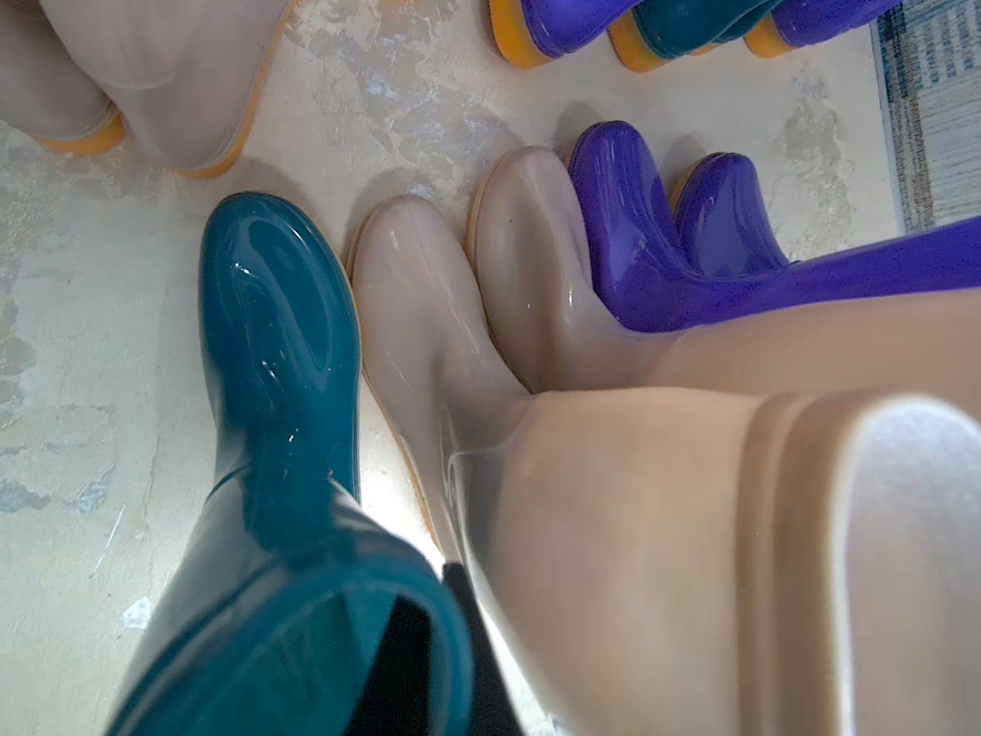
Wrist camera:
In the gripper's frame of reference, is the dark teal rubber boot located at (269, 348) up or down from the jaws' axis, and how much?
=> Move the gripper 4.1 cm down.
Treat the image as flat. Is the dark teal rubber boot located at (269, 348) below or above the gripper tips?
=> The dark teal rubber boot located at (269, 348) appears above the gripper tips in the image.
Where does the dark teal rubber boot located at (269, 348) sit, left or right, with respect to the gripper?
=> Easy: left.
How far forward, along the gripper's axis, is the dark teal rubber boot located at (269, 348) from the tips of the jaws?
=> About 16.1 cm, forward only.
